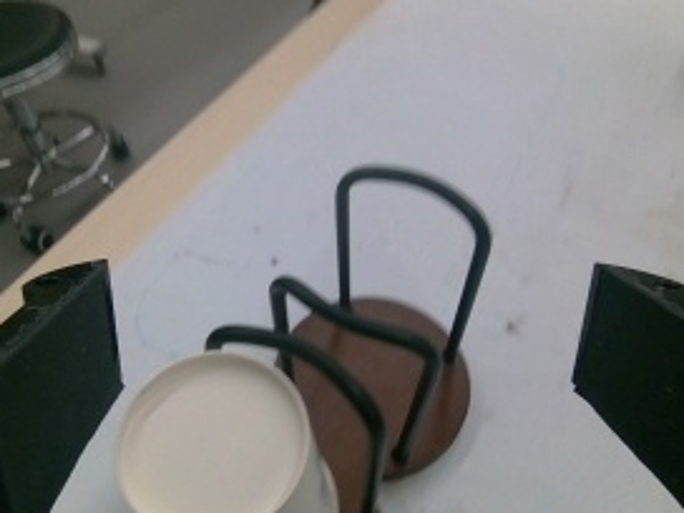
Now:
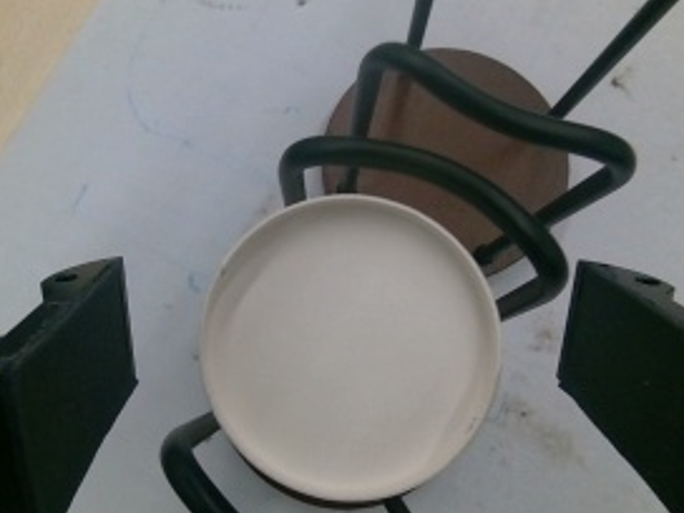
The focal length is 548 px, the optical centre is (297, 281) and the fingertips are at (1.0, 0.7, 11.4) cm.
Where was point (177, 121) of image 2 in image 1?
[168, 340]
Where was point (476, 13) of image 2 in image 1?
[403, 275]
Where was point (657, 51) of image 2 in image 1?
[544, 305]
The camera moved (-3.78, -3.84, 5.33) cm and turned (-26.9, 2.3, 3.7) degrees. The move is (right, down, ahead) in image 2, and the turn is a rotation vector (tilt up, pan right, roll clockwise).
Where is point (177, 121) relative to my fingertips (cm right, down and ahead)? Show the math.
In image 1: (168, 340)
Lens distortion: small
Without the rotation = (168, 340) rotated by (26.9, -2.3, -3.7) degrees = (131, 83)
Shift in x = 131 - 177 = -46 px
Pixels from centre = 131 - 297 = -166 px
Depth = (focal length * move right - pixels from centre * move ahead) / shift = (548 * (-3.78) - (-166) * 5.33) / (-46) = (-2071.44 - (-884.78)) / (-46) = -1186.66 / (-46) = 25.8 cm
Right of the camera = (x - centre x) * depth / focal length = (177 - 297) * 25.8 / 548 = -5.6 cm
Down from the camera = (y - centre y) * depth / focal length = (121 - 281) * 25.8 / 548 = -7.5 cm
Offset = (right, down, depth) - fingertips = (-5.6, -7.5, 25.8) - (1.0, 0.7, 11.4) = (-6.6, -8.2, 14.4) cm
Would closing now pinch that exact spot? no
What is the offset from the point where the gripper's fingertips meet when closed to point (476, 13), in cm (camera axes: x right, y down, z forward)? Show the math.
In image 1: (403, 275)
Lens distortion: small
Without the rotation = (403, 275) rotated by (26.9, -2.3, -3.7) degrees = (382, -11)
Shift in x = 382 - 476 = -94 px
Pixels from centre = 382 - 297 = 85 px
Depth = (focal length * move right - pixels from centre * move ahead) / shift = (548 * (-3.78) - 85 * 5.33) / (-94) = (-2071.44 - 453.05) / (-94) = -2524.49 / (-94) = 26.9 cm
Right of the camera ~ 8.9 cm
Down from the camera ~ -13.2 cm
Offset = (right, down, depth) - fingertips = (8.9, -13.2, 26.9) - (1.0, 0.7, 11.4) = (7.9, -13.9, 15.5) cm
Would closing now pinch that exact spot? no
